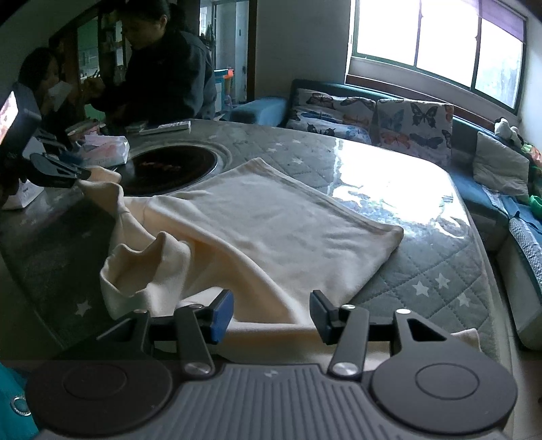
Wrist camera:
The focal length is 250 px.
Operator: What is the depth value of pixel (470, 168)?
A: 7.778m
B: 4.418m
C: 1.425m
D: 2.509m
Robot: C: 1.425m
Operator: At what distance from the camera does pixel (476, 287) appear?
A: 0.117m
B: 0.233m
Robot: B: 0.233m
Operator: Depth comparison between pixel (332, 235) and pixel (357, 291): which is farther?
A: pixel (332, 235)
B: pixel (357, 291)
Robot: A: pixel (332, 235)
